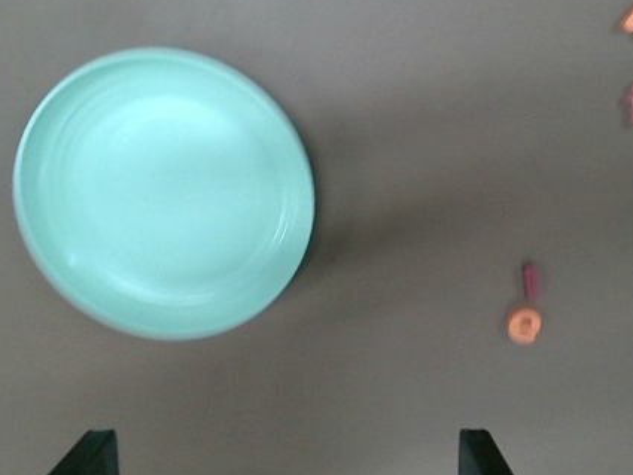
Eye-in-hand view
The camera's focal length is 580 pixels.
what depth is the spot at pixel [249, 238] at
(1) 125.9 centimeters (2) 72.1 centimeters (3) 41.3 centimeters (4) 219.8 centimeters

(3)

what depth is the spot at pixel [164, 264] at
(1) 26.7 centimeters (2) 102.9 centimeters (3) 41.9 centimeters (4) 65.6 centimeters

(3)

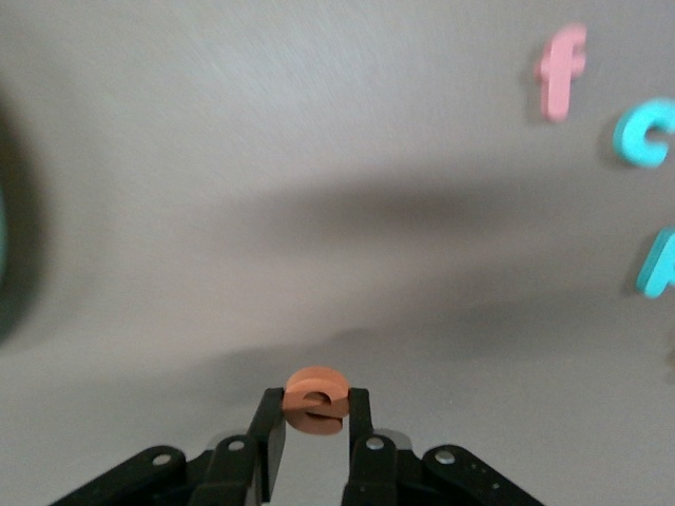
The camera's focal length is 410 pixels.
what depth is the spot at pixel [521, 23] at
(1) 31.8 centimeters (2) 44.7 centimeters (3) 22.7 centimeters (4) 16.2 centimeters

(4)

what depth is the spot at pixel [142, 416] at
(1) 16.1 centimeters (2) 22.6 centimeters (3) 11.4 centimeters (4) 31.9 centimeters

(2)

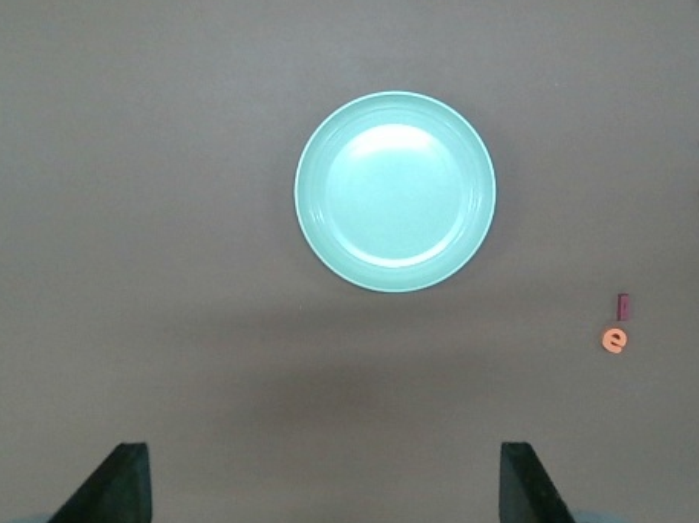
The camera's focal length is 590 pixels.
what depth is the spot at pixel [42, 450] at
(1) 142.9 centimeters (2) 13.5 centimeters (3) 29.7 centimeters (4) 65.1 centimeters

(4)

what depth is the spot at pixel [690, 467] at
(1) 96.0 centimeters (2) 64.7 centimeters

(2)

